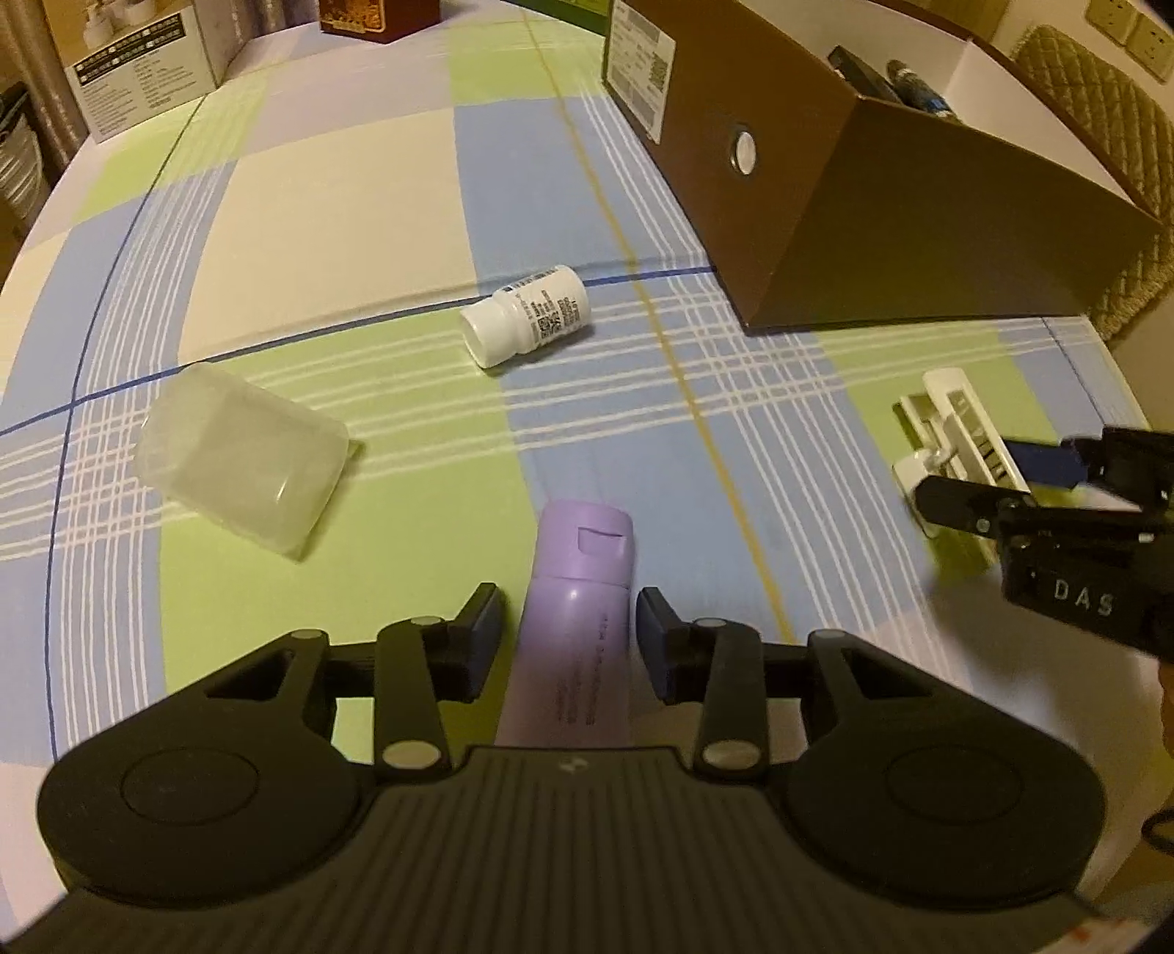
**Suppose you tipped the photo onto its side so its top edge faced right. Which of the purple tube or the small white pill bottle at pixel column 529, row 316 would sit nearer the right edge?**
The small white pill bottle

**If this photo were flipped upside down, would the purple tube appear above the small white pill bottle at pixel column 529, row 316?**
Yes

